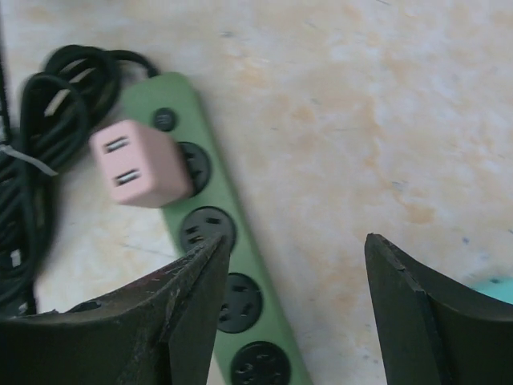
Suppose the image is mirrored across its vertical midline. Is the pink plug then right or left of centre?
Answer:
Right
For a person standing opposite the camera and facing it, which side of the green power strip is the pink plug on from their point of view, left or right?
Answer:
Right
